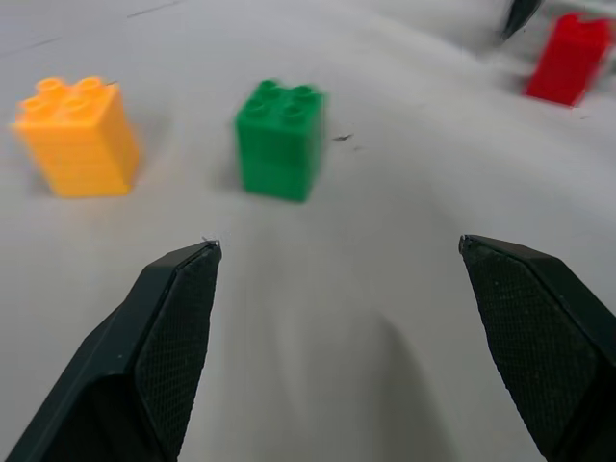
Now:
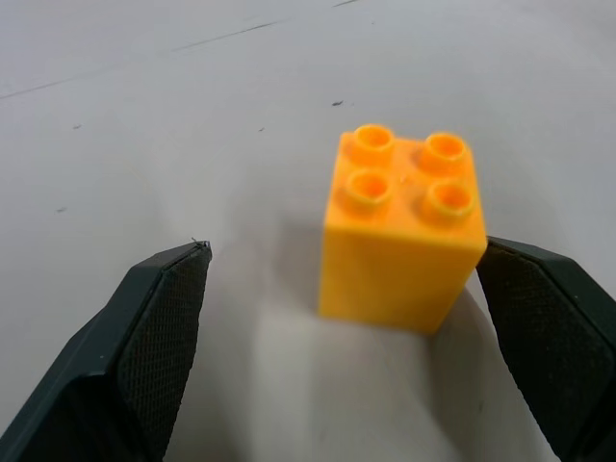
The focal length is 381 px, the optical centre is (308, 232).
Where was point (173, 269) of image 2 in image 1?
on the gripper
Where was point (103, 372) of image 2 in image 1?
on the gripper
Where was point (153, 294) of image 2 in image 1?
on the gripper
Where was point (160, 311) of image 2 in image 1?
on the gripper
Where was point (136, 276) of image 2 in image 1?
on the gripper
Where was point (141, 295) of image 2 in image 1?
on the gripper
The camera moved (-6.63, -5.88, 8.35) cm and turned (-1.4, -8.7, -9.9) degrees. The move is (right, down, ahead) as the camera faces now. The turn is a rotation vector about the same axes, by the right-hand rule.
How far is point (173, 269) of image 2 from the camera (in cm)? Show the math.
In image 1: it moves with the camera, so can't triangulate
Depth by eye ~ 7.3 cm
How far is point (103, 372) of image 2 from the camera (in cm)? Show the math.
In image 1: it moves with the camera, so can't triangulate
Depth by eye ~ 5.3 cm
